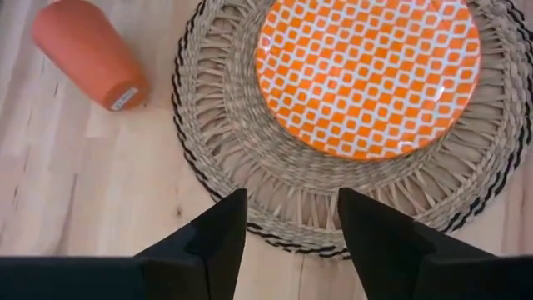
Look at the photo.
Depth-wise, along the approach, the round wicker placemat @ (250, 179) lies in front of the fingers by 163 mm.
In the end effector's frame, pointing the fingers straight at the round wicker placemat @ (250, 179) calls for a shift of 30 mm to the left and 69 mm down.
